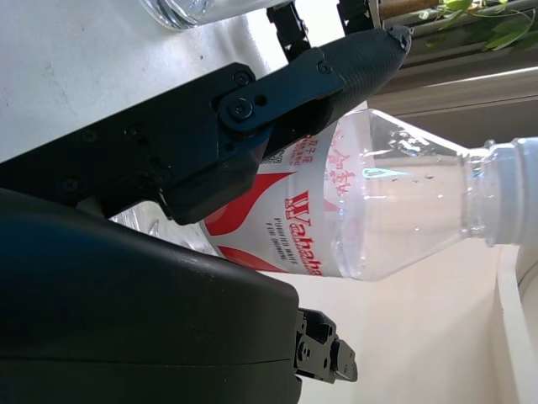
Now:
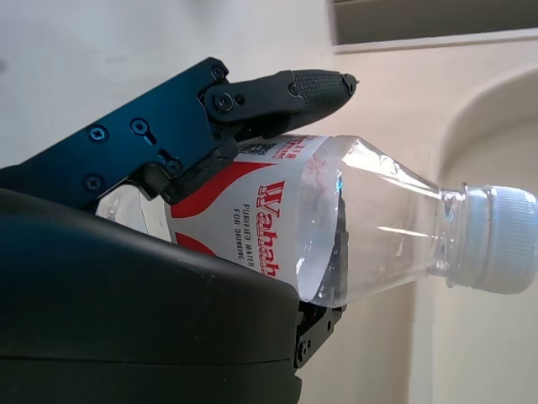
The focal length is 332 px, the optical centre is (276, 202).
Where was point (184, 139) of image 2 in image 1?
moved
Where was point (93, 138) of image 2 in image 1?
on the gripper
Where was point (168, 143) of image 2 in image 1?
moved
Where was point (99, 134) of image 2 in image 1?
on the gripper
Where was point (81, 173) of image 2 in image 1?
on the gripper
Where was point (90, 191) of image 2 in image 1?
on the gripper
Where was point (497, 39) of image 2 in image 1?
out of view
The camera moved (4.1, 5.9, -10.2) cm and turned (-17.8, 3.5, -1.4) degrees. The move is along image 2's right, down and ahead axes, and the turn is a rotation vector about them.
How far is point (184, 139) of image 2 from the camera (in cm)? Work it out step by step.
Same point in image 1: it moved, so can't triangulate
Depth ≈ 8.1 cm
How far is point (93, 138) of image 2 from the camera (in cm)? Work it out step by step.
Same point in image 1: it moves with the camera, so can't triangulate
Depth ≈ 7.2 cm
